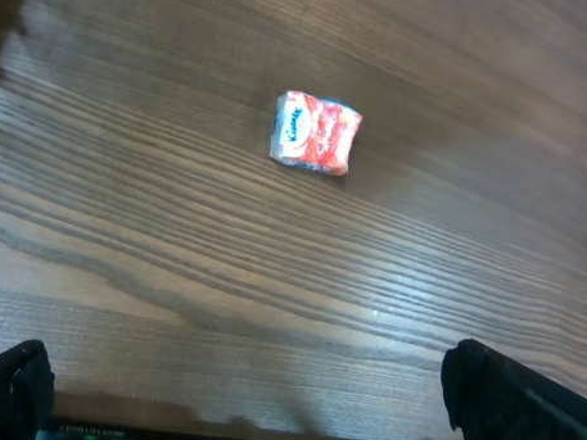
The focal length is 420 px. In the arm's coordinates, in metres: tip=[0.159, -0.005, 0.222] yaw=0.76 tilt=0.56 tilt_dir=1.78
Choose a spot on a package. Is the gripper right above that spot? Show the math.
Package: pixel (317, 123)
Where the gripper would land: (155, 261)
Offset right in the picture ≈ 0.123 m
Offset up in the picture ≈ 0.109 m
Picture right, in the arm's axes = (cos(yaw), sin(yaw)) = (cos(0.76), sin(0.76)) = (0.725, 0.689)
Picture up, in the arm's axes = (-sin(yaw), cos(yaw)) = (-0.689, 0.725)
Move = offset right × picture right + offset up × picture up = 0.123 × (0.725, 0.689) + 0.109 × (-0.689, 0.725) = (0.014, 0.164) m
Target = tip + move = (0.159, -0.005) + (0.014, 0.164) = (0.173, 0.159) m
Length of the move = √(0.014² + 0.164²) = 0.165 m
Lined up (within 0.02 m)? 0.165 ≥ 0.02, so no
